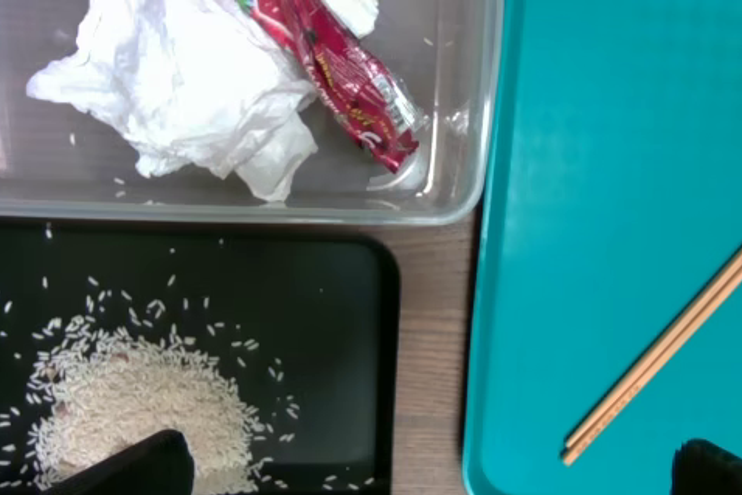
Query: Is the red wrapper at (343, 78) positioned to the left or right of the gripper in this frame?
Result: left
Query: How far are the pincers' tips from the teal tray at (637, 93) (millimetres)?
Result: about 294 millimetres
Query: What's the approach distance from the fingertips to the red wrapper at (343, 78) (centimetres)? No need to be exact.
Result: about 21 centimetres
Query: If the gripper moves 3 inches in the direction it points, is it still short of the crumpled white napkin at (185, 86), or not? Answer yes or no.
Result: yes
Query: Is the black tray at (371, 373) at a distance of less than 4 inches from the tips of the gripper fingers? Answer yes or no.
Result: no
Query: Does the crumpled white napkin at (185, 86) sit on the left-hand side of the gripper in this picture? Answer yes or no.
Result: yes
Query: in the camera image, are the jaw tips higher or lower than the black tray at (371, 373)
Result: lower
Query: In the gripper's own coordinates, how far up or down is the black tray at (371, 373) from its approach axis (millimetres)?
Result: down: 125 millimetres
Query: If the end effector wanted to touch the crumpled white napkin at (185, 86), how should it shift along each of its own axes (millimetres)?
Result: left: 119 millimetres, then up: 51 millimetres, then forward: 186 millimetres
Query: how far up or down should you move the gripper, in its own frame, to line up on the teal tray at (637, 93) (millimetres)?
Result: up: 40 millimetres
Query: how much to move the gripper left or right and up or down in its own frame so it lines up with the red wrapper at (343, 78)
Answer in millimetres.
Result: left: 47 millimetres, then up: 52 millimetres
